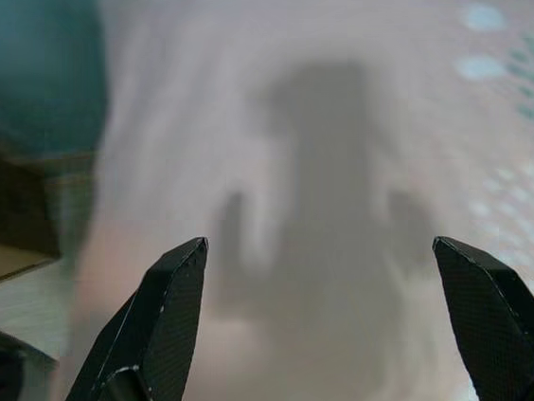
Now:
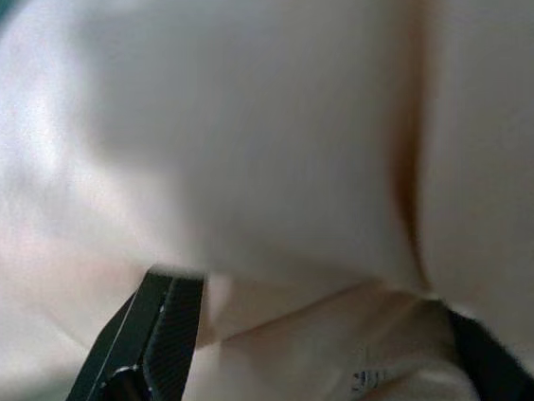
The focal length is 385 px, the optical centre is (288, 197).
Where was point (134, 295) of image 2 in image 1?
on the gripper
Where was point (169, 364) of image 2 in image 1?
on the gripper
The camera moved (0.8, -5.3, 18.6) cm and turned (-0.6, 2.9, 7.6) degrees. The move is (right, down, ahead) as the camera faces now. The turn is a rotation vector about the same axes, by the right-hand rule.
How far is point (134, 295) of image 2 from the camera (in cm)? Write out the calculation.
Match in image 1: it moves with the camera, so can't triangulate
Depth by eye ≈ 8.0 cm
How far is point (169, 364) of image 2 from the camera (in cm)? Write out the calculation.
Match in image 1: it moves with the camera, so can't triangulate
Depth by eye ≈ 7.7 cm
